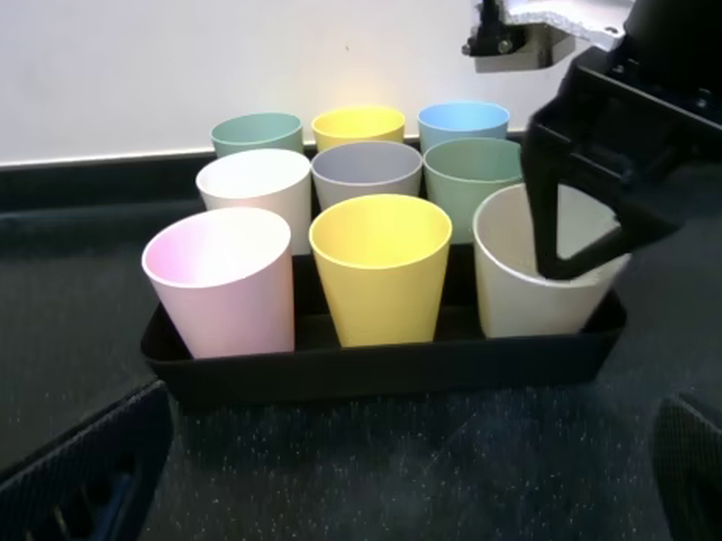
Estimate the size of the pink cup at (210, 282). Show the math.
Physical span ≈ 7.0 cm
Opposite edges: (153, 285), (292, 279)
Span in pixels = √((292 - 153)² + (285 - 279)²) = 139 px
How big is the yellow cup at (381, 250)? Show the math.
Physical span ≈ 9.2 cm
Opposite edges: (378, 194), (388, 342)
Span in pixels = √((388 - 378)² + (342 - 194)²) = 148 px
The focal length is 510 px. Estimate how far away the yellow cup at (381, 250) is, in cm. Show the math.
Depth = focal length · physical span / span in pixels = 510 · 9.2 / 148 = 31.7 cm
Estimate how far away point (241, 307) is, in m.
0.26
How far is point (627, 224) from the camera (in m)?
0.18
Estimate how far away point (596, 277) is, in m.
0.26
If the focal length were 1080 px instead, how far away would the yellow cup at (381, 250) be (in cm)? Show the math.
Depth = focal length · physical span / span in pixels = 1080 · 9.2 / 148 = 67.1 cm
